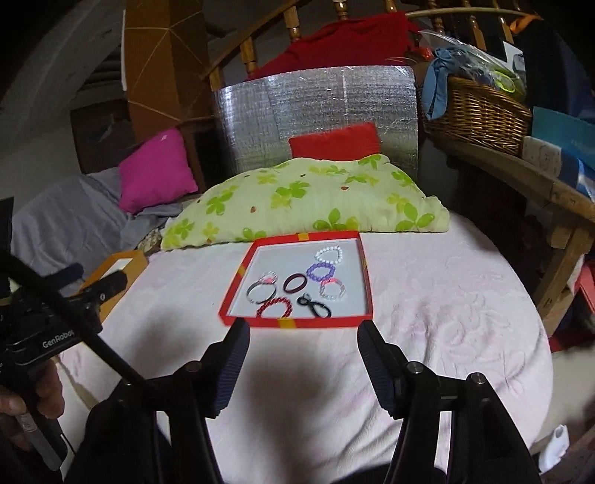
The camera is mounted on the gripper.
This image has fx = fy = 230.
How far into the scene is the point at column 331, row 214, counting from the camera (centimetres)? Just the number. 57.5
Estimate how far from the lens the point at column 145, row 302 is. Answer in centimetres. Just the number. 48.7
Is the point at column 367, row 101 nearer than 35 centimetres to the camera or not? No
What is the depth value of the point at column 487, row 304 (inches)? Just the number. 13.1
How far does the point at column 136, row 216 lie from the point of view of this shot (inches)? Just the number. 30.3
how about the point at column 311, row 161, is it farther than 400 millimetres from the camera Yes
